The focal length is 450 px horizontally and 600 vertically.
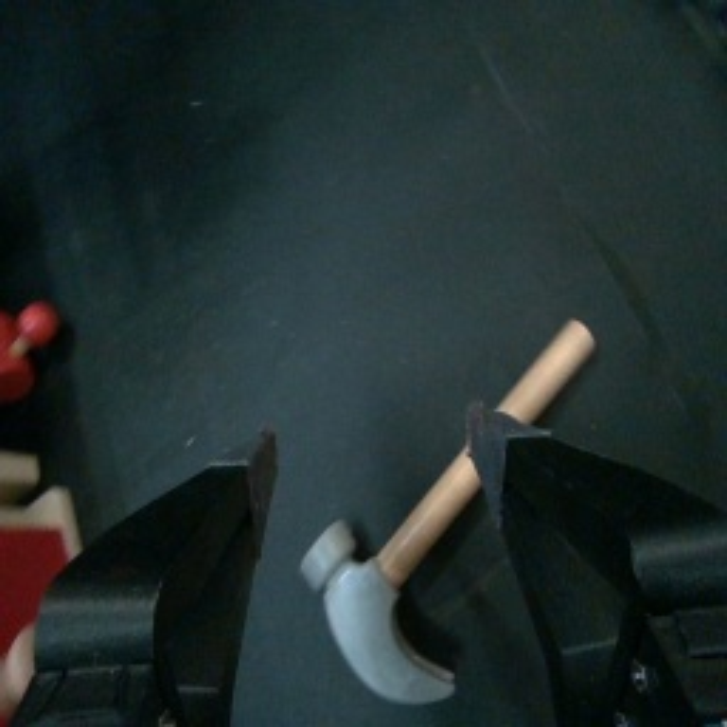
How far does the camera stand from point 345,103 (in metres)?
0.260

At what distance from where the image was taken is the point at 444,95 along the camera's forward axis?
24.7cm

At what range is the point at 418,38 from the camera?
25.6 cm

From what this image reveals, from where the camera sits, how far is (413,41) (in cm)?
25.6

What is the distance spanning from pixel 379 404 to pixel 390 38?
16.3cm

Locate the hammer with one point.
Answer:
[441, 512]

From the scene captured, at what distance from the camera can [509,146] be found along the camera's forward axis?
234mm

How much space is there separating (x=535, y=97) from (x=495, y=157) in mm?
32

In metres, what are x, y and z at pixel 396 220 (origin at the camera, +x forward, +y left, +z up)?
(0.242, -0.017, 0.060)

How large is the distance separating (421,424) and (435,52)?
0.159m

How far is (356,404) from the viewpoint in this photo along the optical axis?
0.758 feet

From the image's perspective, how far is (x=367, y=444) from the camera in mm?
226

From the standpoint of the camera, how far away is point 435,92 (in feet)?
0.814

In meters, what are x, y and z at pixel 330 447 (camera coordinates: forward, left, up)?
(0.231, 0.018, -0.031)

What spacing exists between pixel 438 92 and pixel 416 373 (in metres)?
0.121

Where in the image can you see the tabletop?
(370, 200)
